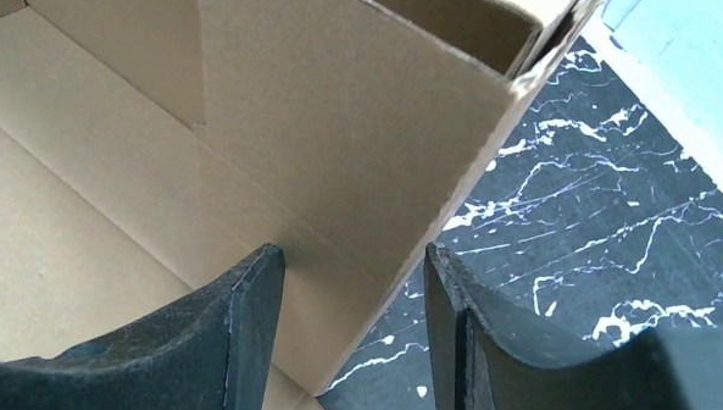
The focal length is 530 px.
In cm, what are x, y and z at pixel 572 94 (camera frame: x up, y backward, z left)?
(8.3, -38.8, -15.8)

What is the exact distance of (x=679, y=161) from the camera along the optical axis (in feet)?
1.240

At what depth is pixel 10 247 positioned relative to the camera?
0.224 m

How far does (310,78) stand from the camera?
0.331ft

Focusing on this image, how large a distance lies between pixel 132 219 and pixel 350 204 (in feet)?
0.524

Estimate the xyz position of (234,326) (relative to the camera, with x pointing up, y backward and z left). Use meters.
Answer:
(-0.023, -0.100, 0.024)

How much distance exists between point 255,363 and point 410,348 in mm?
140

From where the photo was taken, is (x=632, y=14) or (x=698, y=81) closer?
(x=698, y=81)

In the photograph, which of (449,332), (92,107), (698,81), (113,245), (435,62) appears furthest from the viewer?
(698,81)

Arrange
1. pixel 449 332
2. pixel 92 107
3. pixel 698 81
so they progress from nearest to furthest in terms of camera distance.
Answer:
1. pixel 449 332
2. pixel 92 107
3. pixel 698 81

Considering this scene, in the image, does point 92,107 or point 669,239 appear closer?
point 92,107

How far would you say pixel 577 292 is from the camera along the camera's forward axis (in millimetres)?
289

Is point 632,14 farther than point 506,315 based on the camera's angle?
Yes

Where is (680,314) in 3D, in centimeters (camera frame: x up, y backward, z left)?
(-6.3, -29.9, -18.5)

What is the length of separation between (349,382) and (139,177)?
13.7cm

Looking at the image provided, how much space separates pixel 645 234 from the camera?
1.075 ft

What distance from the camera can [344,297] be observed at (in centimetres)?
15.2

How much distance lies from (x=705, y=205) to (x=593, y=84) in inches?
4.70

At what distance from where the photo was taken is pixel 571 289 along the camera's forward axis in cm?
28.8

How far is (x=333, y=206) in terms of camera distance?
12.5 cm

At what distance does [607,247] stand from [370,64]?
0.891 ft

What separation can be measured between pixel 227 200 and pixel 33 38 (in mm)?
200

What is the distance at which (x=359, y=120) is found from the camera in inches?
3.94
